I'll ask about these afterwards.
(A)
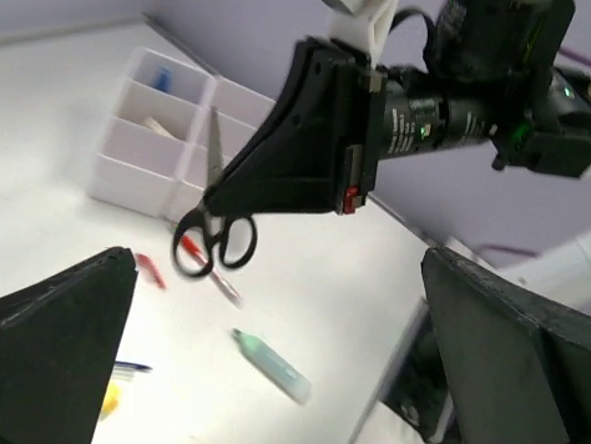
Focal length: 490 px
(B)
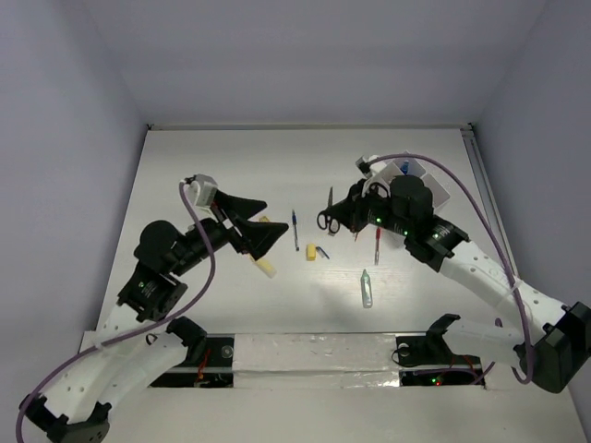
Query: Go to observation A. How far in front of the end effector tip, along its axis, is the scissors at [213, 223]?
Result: About 0.11 m.
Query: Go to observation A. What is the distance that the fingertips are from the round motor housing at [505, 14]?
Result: It measures 0.22 m.
